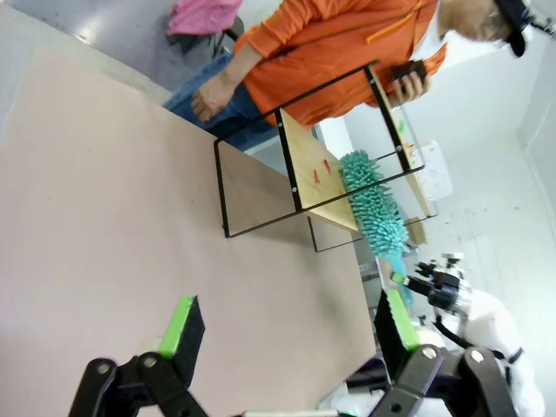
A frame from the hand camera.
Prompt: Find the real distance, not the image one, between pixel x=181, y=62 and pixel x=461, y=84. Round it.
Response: Looks like 90 in.

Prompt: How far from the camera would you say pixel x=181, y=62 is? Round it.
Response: That's 78 in.

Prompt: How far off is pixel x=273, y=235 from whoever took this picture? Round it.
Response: Around 28 in.

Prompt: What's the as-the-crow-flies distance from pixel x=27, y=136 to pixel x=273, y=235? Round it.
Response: Straight line: 21 in.

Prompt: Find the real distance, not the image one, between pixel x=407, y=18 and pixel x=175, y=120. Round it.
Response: The distance is about 22 in.

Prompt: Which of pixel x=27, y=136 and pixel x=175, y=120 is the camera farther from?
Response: My answer is pixel x=175, y=120.

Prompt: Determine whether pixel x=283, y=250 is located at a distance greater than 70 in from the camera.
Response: No

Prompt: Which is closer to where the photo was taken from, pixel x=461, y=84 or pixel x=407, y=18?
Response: Pretty sure it's pixel x=407, y=18.

